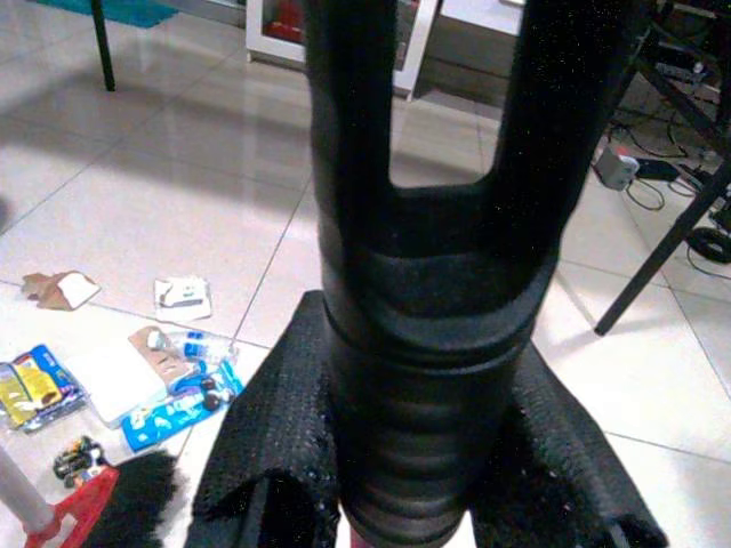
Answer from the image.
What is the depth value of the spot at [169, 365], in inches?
About 30.8 inches

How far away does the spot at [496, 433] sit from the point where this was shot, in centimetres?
About 6.4 centimetres

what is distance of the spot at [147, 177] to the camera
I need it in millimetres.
About 1143 millimetres

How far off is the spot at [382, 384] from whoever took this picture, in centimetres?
About 5.6 centimetres

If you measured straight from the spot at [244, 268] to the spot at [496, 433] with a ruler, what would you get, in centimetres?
About 96.6 centimetres

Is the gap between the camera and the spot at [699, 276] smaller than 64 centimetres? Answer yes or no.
No

